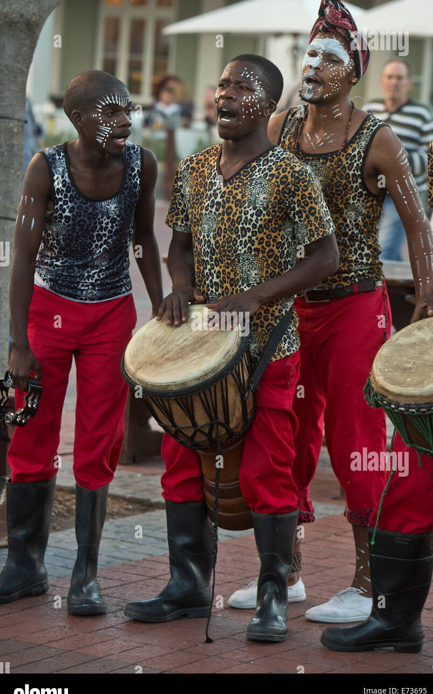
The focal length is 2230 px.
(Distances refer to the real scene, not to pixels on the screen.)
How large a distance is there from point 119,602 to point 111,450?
603mm

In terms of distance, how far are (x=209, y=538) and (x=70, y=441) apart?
5.85 m

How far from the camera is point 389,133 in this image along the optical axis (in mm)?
8468

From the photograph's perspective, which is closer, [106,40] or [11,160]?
[11,160]

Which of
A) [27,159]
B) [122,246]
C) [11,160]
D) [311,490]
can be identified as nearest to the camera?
[122,246]

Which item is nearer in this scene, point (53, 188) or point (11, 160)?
point (53, 188)

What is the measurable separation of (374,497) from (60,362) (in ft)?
4.39

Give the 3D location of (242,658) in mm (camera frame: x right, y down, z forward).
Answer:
(88, 1065, 7621)

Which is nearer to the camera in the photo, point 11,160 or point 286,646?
point 286,646

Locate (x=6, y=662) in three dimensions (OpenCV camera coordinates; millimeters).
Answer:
(-689, 1039, 7329)

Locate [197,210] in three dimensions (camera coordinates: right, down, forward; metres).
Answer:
(-0.07, -0.51, 8.26)

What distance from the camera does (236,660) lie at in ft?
24.9

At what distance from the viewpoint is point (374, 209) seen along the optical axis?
860 cm

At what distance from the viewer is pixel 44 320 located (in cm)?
869

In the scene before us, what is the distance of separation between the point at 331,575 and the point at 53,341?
1913 mm

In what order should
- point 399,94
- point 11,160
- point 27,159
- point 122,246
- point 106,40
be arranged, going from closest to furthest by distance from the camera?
point 122,246, point 11,160, point 27,159, point 399,94, point 106,40

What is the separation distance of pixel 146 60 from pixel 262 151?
156 ft

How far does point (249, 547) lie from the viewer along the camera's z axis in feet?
34.9

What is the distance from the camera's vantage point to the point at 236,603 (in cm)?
880

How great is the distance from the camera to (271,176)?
791 centimetres

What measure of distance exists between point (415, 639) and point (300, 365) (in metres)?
1.39

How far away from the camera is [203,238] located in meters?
8.21

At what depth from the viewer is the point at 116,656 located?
24.8 feet
